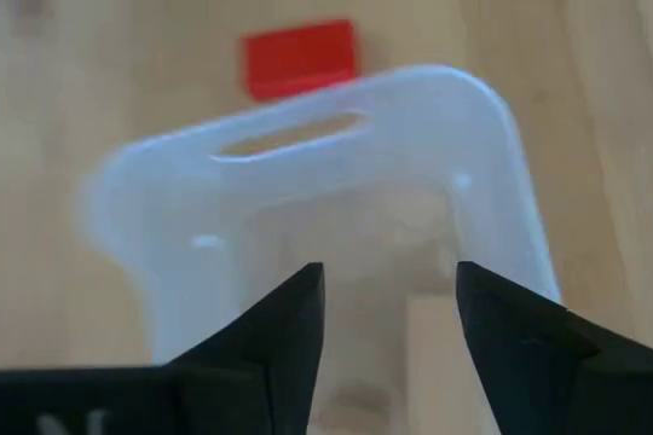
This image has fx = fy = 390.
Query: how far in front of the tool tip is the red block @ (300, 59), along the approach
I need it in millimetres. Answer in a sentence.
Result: Along the gripper's pointing direction, the red block @ (300, 59) lies ahead of the fingertips by 123 millimetres.
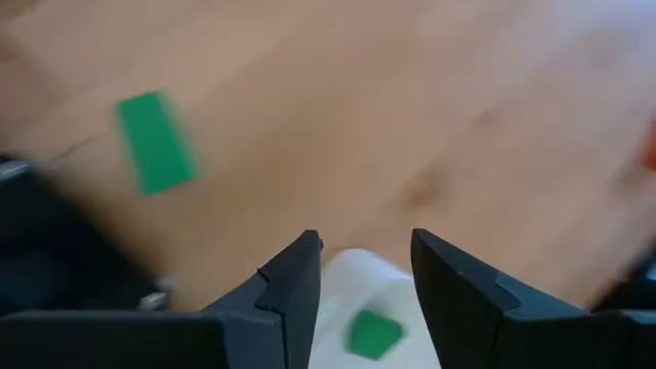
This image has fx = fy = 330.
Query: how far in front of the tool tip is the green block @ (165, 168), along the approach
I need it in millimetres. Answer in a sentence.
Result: Along the gripper's pointing direction, the green block @ (165, 168) lies ahead of the fingertips by 110 millimetres.
